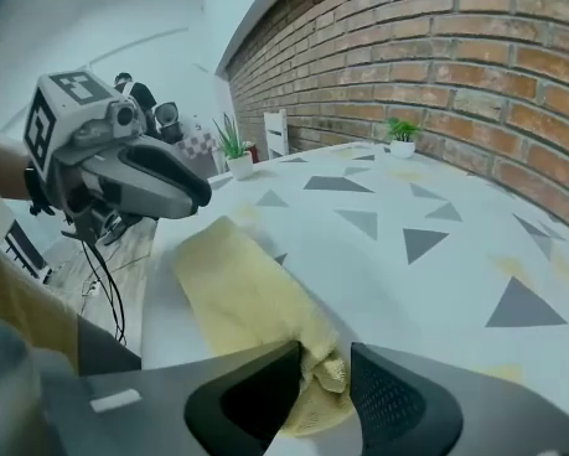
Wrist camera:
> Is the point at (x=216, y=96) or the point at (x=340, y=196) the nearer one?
point at (x=340, y=196)
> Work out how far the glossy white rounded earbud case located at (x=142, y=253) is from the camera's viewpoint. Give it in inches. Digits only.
Not in the image
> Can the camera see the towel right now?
Yes
